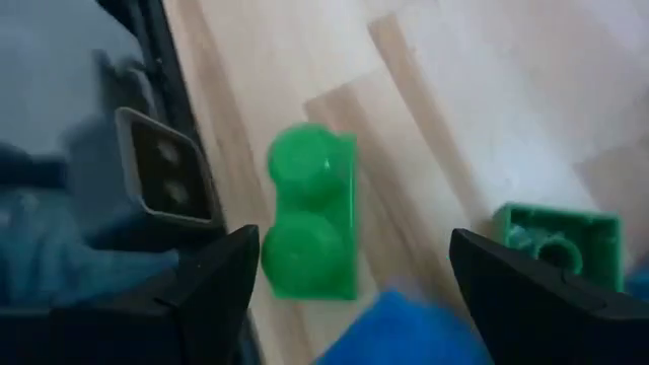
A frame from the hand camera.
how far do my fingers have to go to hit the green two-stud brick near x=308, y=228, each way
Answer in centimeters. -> 1.6 cm left, 0.4 cm up and 0.1 cm forward, relative to the hand.
